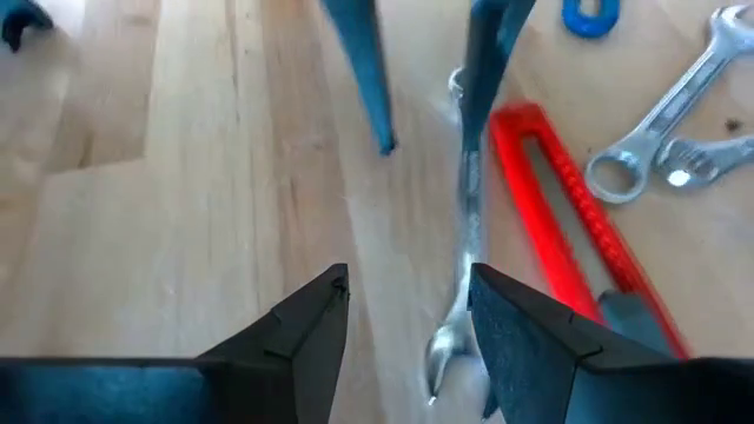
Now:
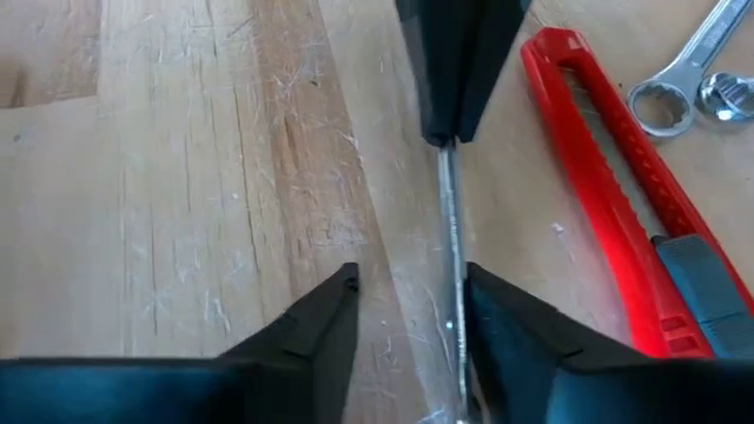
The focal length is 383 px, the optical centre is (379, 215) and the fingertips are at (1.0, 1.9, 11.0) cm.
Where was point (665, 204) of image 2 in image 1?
[614, 263]
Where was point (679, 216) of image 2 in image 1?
[626, 273]
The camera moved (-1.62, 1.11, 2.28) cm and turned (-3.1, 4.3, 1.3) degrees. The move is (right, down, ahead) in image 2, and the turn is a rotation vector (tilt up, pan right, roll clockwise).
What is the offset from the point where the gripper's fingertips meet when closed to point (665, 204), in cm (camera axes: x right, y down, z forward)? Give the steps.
Same point in image 1: (614, 263)
Lens distortion: small
With the camera's turn undone = (614, 263) rotated by (3.1, -4.3, -1.3) degrees = (576, 236)
Parallax in x = 576 - 665 = -89 px
Pixels from centre = 576 - 379 = 197 px
Depth = (focal length * move right - pixels from centre * move ahead) / parallax = (383 * (-1.62) - 197 * 2.28) / (-89) = (-620.46 - 449.16) / (-89) = -1069.62 / (-89) = 12.0 cm
Right of the camera = (x - centre x) * depth / focal length = (665 - 379) * 12.0 / 383 = 9.0 cm
Down from the camera = (y - centre y) * depth / focal length = (204 - 215) * 12.0 / 383 = -0.3 cm
From the fingertips = (right, down, depth) - fingertips = (9.0, -0.3, 12.0) - (1.0, 1.9, 11.0) = (8.0, -2.2, 1.0) cm
Between the fingers? no
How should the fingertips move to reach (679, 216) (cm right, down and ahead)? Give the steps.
Same point in image 1: (626, 273)
Lens distortion: small
With the camera's turn undone = (626, 273) rotated by (3.1, -4.3, -1.3) degrees = (587, 245)
Parallax in x = 587 - 679 = -92 px
Pixels from centre = 587 - 379 = 208 px
Depth = (focal length * move right - pixels from centre * move ahead) / parallax = (383 * (-1.62) - 208 * 2.28) / (-92) = (-620.46 - 474.24) / (-92) = -1094.7 / (-92) = 11.9 cm
Right of the camera: about 9.5 cm
Down from the camera: about 0.0 cm
From the fingertips = (right, down, depth) - fingertips = (9.5, 0.0, 11.9) - (1.0, 1.9, 11.0) = (8.5, -1.9, 0.9) cm
Between the fingers? no
